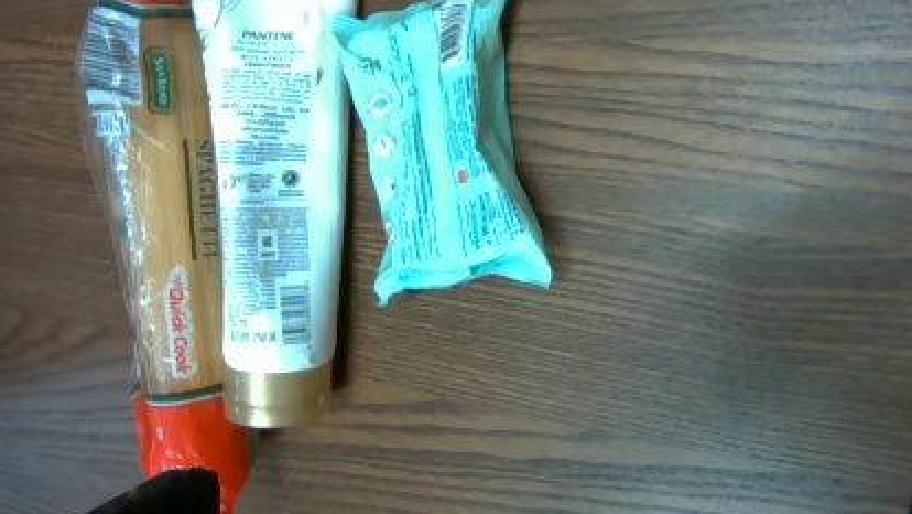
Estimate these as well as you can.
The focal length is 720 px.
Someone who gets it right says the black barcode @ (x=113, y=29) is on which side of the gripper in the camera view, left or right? left
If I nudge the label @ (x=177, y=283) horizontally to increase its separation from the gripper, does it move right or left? left
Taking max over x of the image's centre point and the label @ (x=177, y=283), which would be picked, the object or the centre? the centre
